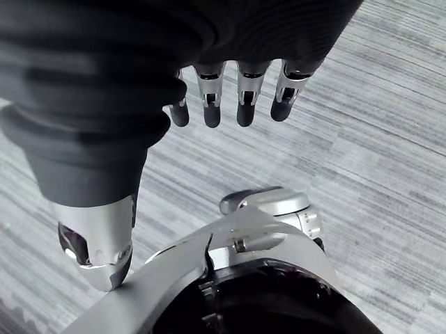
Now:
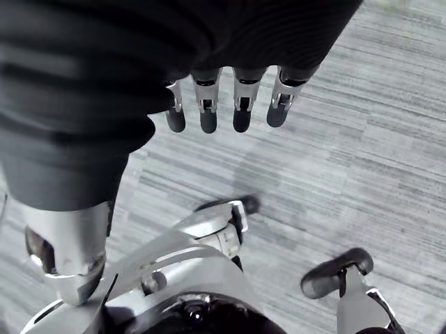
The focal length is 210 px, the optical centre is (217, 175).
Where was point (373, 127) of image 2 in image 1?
[343, 140]
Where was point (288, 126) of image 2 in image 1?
[263, 129]
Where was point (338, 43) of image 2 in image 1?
hidden
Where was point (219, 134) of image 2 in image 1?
[199, 129]
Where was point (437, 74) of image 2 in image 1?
[416, 94]
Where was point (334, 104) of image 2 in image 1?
[309, 113]
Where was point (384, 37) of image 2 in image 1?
[368, 53]
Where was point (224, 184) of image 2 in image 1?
[197, 177]
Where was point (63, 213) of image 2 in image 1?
on the gripper
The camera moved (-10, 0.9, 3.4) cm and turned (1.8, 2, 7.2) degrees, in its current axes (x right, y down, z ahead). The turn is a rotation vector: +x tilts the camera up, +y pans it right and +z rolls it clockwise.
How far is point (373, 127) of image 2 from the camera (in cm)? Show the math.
Match in image 1: (343, 140)
Lens distortion: small
Corrected for the turn = (343, 140) rotated by (-1.8, -2, -7.2) degrees = (328, 133)
Disparity in x = 328 − 373 = -45 px
Pixels from centre = 328 − 217 = 111 px
Depth = (focal length × move right − pixels from centre × move ahead) / disparity = (210 × (-10) − 111 × 3.4) / (-45) = (-2100 − 377.4) / (-45) = -2477.4 / (-45) = 55.1 cm
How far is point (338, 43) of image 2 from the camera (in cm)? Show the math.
Match in image 1: hidden, so can't triangulate
Depth ≈ 56.6 cm
